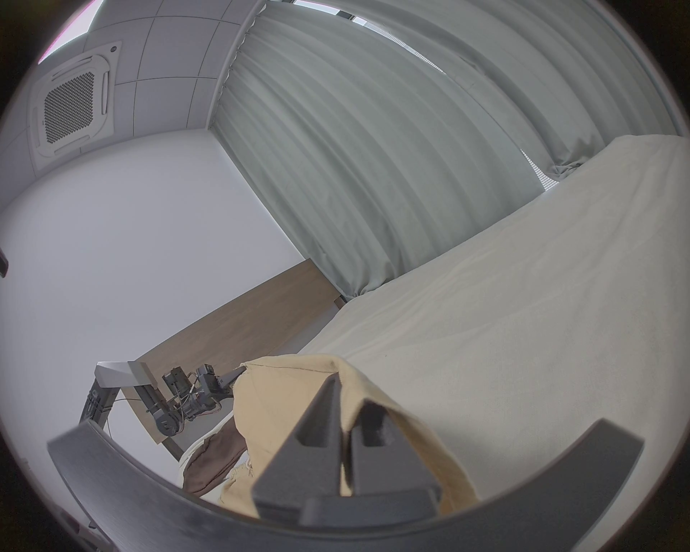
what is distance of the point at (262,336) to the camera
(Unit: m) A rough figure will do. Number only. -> 1.01
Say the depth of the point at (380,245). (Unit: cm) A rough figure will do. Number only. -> 111
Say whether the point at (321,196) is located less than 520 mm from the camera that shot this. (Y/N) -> N
